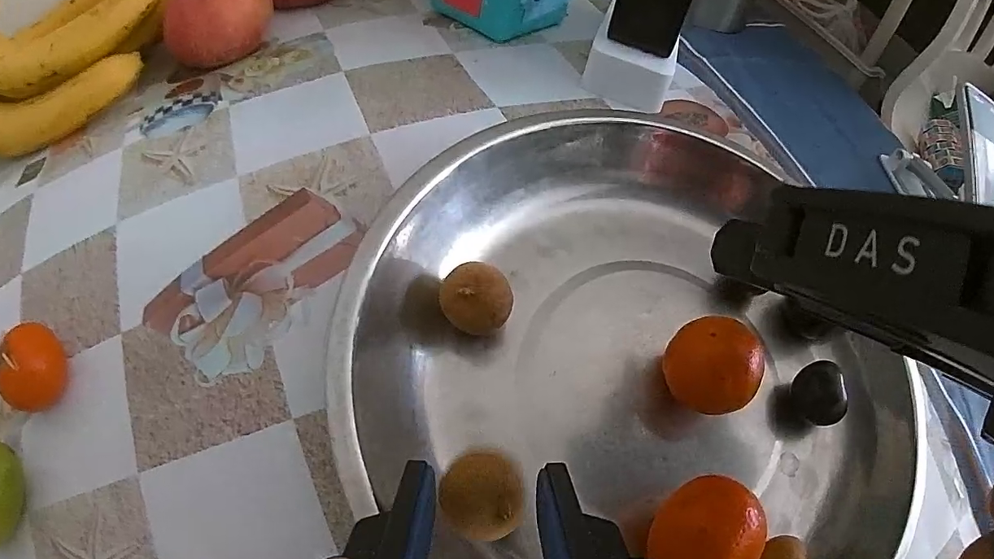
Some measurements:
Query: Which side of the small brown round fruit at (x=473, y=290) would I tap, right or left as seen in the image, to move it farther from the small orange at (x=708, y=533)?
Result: right
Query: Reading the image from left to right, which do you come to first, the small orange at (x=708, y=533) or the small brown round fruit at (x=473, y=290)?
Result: the small brown round fruit
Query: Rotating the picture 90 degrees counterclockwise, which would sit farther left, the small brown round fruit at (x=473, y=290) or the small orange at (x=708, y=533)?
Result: the small brown round fruit
